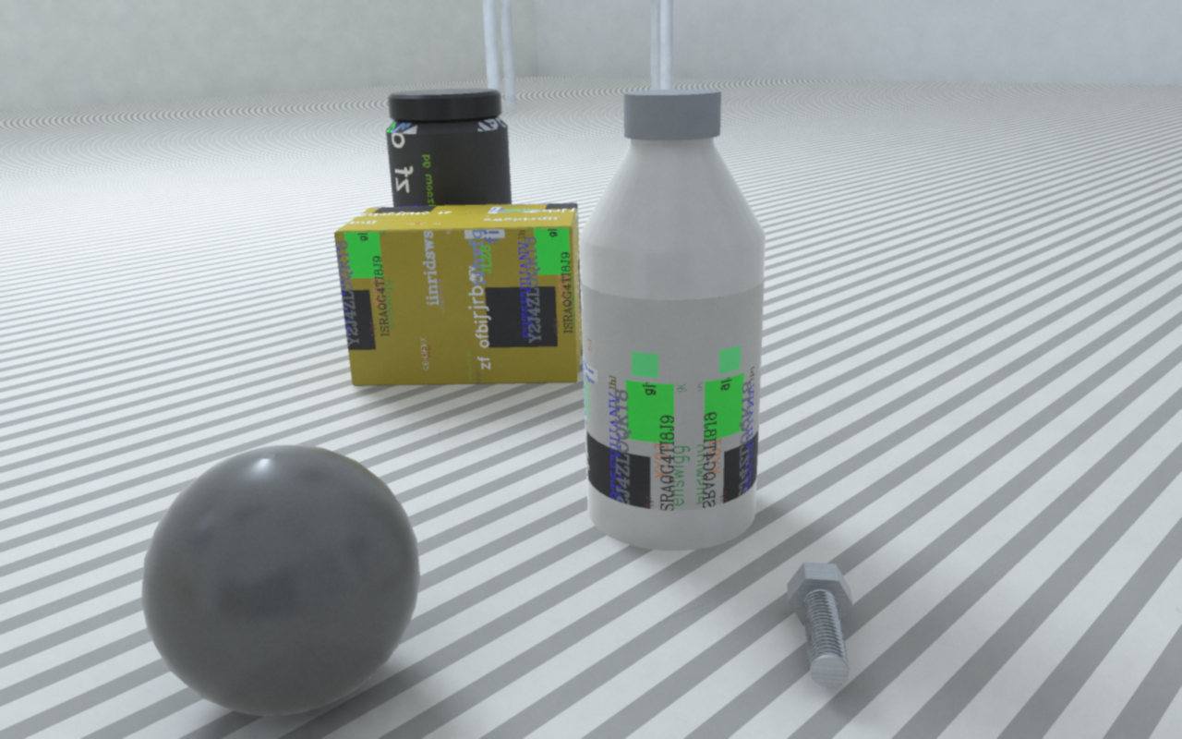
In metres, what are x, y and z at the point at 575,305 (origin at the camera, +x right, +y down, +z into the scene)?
(-0.007, -0.031, 0.453)

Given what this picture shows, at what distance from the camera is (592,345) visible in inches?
11.81

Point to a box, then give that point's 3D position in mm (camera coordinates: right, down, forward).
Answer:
(462, 294), at (-62, -36, 444)

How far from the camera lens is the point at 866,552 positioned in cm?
30.3

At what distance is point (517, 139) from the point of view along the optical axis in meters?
1.568

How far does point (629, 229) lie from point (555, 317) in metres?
0.171

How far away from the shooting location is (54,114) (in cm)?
255.2

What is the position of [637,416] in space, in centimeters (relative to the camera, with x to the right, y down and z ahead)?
(1.5, 1.5, 29.4)

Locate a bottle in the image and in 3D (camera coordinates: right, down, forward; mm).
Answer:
[672, 333], at (25, -11, 282)

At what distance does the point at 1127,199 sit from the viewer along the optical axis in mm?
893

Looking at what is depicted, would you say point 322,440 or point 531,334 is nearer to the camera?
point 322,440

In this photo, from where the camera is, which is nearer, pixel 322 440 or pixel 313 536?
pixel 313 536

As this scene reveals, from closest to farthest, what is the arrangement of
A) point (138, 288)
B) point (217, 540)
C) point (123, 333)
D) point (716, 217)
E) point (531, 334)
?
point (217, 540) → point (716, 217) → point (531, 334) → point (123, 333) → point (138, 288)

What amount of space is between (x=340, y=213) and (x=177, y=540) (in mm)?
764

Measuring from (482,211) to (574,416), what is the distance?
0.127 m

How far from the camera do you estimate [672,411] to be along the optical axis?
29.0cm

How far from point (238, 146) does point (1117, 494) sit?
60.81 inches

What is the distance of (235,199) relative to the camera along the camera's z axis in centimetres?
104.1

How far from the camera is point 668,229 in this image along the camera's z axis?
0.902 ft
